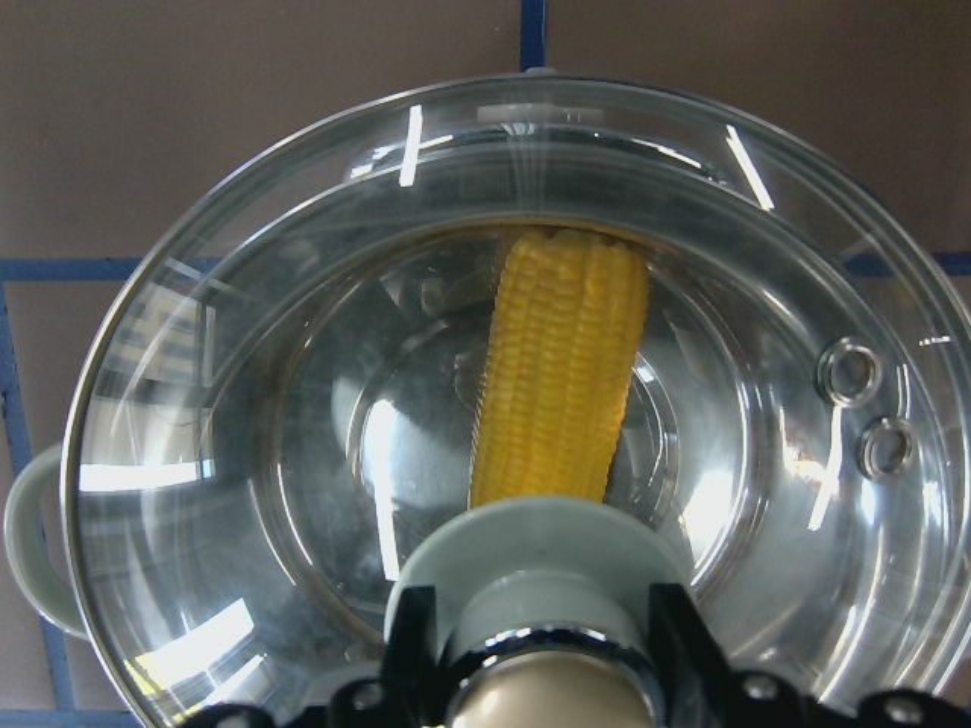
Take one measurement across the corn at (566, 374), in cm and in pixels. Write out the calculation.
Actual size ≈ 4.7 cm
Endpoints: (487, 361), (627, 385)
Size in the image = √((627 − 487)² + (385 − 361)²) = 142 px
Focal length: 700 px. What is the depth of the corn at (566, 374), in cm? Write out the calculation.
Depth = focal length × actual size / size in the image = 700 × 4.7 / 142 = 23.2 cm
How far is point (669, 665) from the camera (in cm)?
13.6
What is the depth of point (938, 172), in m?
0.301
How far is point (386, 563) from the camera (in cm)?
28.2
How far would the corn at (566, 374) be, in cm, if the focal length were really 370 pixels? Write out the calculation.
Depth = focal length × actual size / size in the image = 370 × 4.7 / 142 = 12.2 cm
